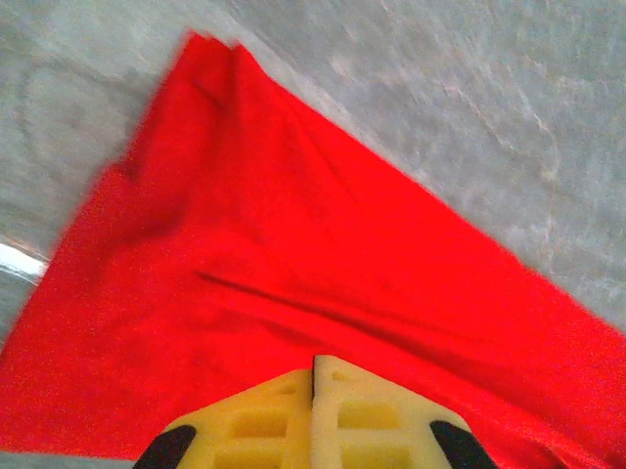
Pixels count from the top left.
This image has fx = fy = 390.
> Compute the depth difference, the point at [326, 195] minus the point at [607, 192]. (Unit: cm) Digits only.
-7.3
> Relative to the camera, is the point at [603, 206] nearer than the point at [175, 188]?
no
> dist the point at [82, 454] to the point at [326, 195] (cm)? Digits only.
16.1
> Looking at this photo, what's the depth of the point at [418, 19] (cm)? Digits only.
17.4
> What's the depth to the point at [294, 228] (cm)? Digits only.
18.1
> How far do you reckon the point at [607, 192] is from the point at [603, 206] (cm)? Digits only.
0.9
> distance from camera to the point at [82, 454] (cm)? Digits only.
17.2
